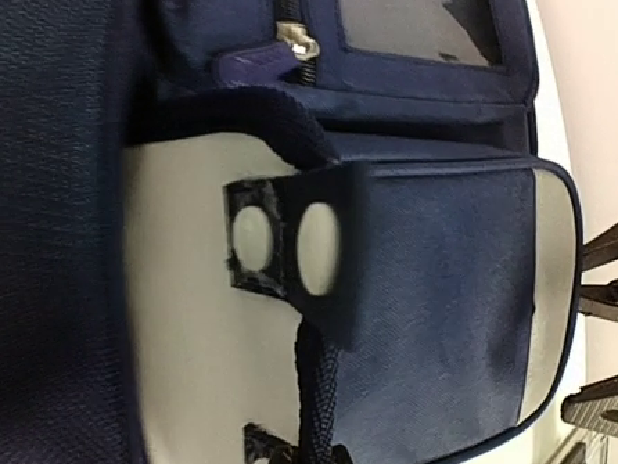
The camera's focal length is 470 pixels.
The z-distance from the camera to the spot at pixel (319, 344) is 0.08 m.
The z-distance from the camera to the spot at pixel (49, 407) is 0.09 m.
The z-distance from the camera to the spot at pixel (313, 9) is 0.15 m.
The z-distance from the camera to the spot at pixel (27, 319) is 0.09 m.
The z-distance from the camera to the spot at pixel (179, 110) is 0.11 m.
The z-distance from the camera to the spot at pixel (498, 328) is 0.17 m.
